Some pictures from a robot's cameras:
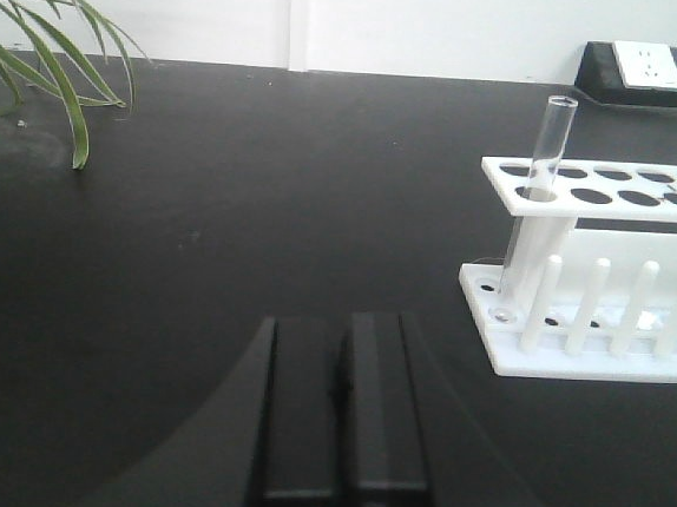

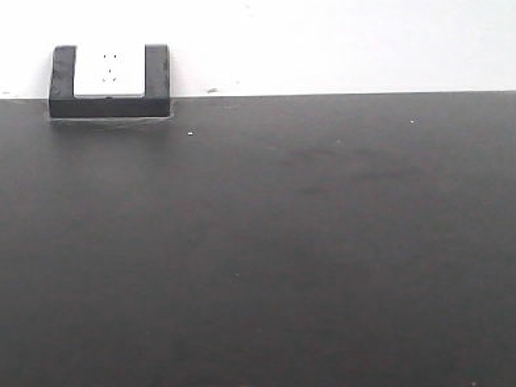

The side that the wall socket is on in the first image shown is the right.
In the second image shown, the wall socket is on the left.
